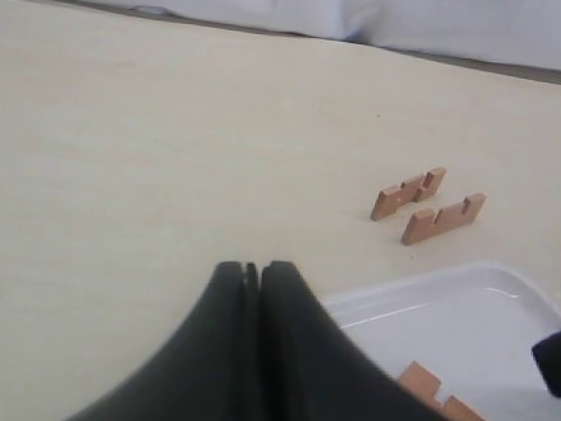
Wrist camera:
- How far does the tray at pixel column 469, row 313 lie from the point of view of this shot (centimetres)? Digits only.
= 38.9
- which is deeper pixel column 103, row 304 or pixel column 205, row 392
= pixel column 103, row 304
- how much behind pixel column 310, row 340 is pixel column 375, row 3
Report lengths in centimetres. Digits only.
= 56.6
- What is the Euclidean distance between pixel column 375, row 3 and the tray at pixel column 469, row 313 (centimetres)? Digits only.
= 38.7
